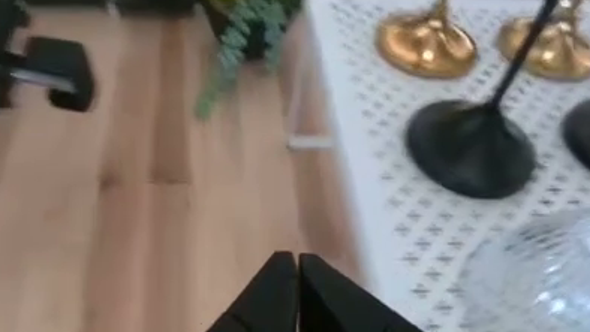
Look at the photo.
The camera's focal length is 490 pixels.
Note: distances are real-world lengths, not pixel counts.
> Measure pixel (144, 62) to pixel (514, 180), straight line.
41.1 centimeters
> Work out how far pixel (144, 62) is from the camera's viewpoint.
53.0 centimeters
> Between pixel (246, 165) and pixel (569, 202), what's the distance?
26.7 centimeters
> Determine the distance from pixel (384, 106) to pixel (129, 235).
22.6 centimeters
